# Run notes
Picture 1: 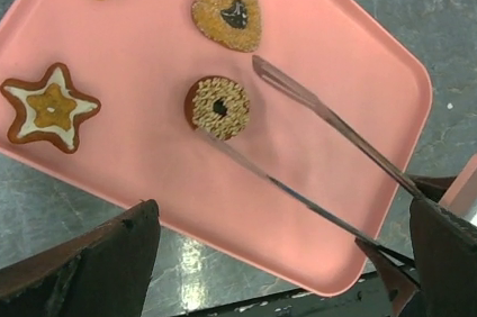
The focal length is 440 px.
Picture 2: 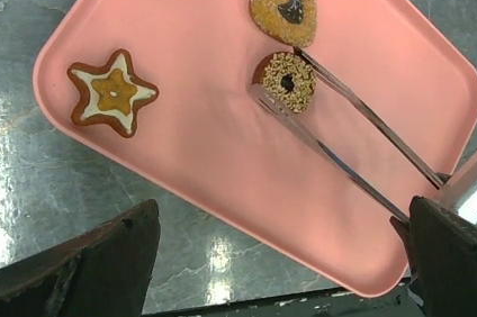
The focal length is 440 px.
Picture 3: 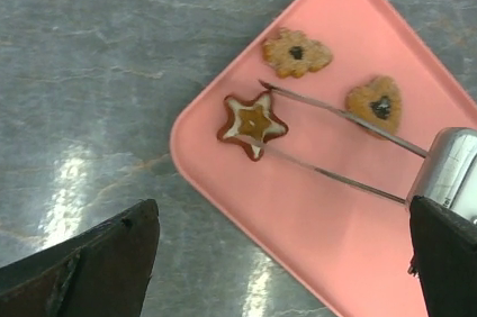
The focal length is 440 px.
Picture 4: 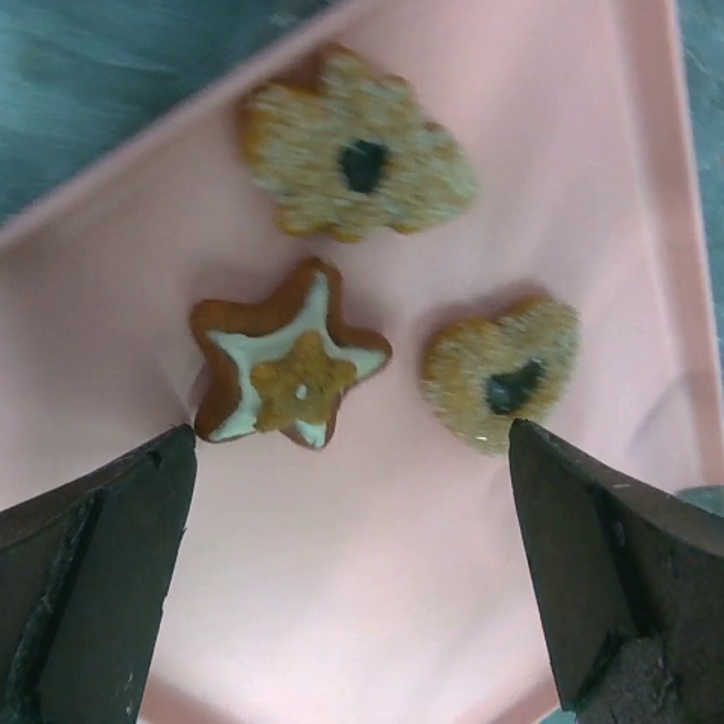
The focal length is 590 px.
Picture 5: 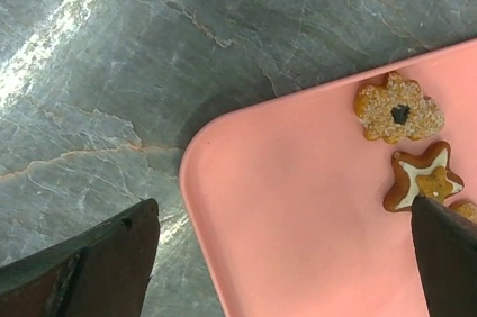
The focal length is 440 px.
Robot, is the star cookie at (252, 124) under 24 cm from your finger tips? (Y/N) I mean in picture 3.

Y

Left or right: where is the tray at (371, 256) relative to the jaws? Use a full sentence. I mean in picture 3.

With respect to the fingers, the tray at (371, 256) is located on the right.

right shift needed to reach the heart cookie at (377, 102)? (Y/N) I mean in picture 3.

Y

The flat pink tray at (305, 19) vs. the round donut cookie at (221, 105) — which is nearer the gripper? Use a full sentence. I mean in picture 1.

Measured against the flat pink tray at (305, 19) and the round donut cookie at (221, 105), the gripper tips sit closer to the round donut cookie.

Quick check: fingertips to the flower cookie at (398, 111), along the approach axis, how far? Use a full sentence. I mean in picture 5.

Ignoring sideways offset, the flower cookie at (398, 111) is ahead of the fingertips along the gripper's pointing direction by 9.0 cm.

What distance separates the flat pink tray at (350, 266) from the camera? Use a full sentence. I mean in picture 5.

Along the camera's viewing axis, the flat pink tray at (350, 266) is 27.1 cm out.

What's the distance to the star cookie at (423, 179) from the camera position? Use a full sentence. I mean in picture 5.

The z-distance from the camera to the star cookie at (423, 179) is 25.2 cm.

